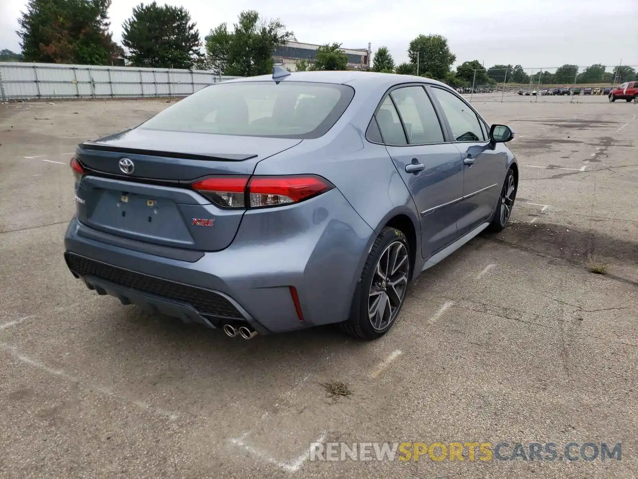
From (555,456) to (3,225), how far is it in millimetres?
5586

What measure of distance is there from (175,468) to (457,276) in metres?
2.86

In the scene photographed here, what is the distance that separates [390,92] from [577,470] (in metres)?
2.39

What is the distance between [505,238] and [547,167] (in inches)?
208

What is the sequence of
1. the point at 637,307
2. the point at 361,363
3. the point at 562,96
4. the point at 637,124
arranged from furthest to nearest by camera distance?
the point at 562,96, the point at 637,124, the point at 637,307, the point at 361,363

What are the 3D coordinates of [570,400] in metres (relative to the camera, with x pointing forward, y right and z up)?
(2.52, 1.30, -0.83)

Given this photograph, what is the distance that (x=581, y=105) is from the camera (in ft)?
122

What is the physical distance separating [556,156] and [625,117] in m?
16.7

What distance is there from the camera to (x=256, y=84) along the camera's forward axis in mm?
3408

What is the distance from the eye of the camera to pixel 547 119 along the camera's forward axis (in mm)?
22906

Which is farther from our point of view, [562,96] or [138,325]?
[562,96]

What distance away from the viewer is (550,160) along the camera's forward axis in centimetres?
1052

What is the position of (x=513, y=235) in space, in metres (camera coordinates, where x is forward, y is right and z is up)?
(5.29, 2.12, 0.04)

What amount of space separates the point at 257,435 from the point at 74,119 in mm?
18957

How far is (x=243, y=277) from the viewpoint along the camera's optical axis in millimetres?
2268

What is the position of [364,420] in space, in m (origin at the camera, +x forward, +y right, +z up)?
(2.34, 0.22, -0.87)

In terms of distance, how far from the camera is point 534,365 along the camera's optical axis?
2824 mm

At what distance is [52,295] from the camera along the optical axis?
3.61 m

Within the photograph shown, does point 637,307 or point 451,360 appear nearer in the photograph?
point 451,360

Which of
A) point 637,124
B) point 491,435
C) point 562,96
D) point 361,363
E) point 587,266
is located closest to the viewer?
point 491,435

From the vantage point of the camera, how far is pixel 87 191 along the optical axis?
106 inches

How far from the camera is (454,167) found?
370cm
